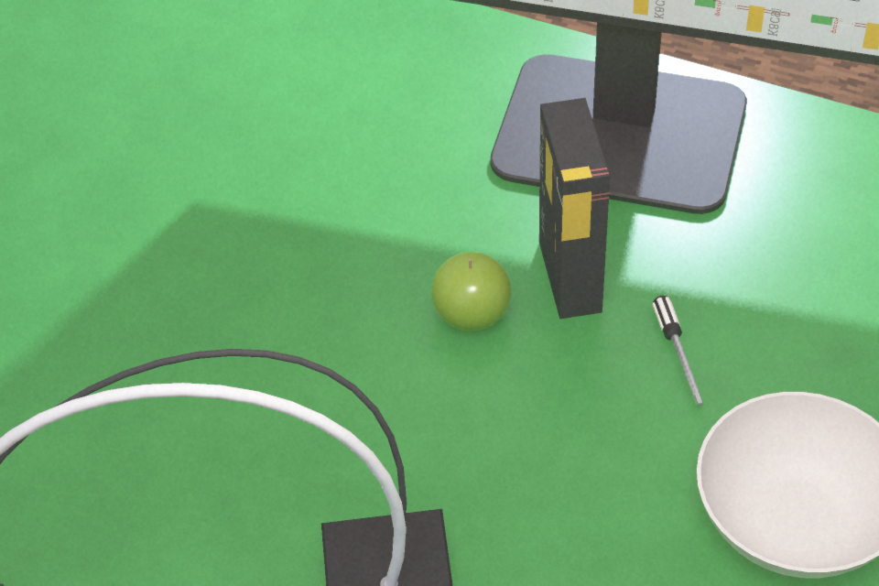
range to the screwdriver at pixel (674, 335)	1.39 m
distance from camera to the spot at (600, 285)	1.40 m
the box at pixel (573, 207) ↔ the screwdriver at pixel (674, 335) distance	0.16 m
real distance the bowl at pixel (795, 483) to the spot at (600, 285)	0.23 m
dist the monitor at pixel (666, 113) to the spot at (873, 450)	0.42 m
the bowl at pixel (795, 483)/the monitor at pixel (666, 113) farther from lens	The monitor
